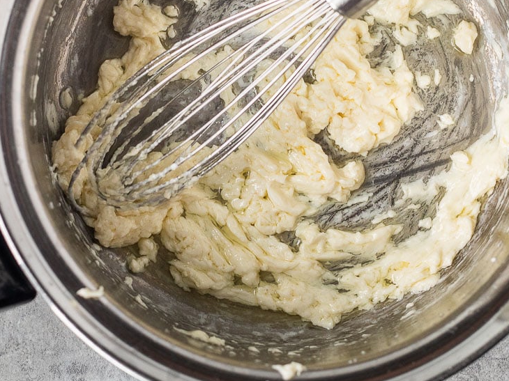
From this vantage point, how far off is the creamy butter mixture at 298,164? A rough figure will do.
Approx. 36cm
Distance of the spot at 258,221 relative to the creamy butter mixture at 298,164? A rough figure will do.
Approx. 3cm
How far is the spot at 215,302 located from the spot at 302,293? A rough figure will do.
Approx. 4cm
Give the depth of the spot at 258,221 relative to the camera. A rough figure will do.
Approx. 36cm
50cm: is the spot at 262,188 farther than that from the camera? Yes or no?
No
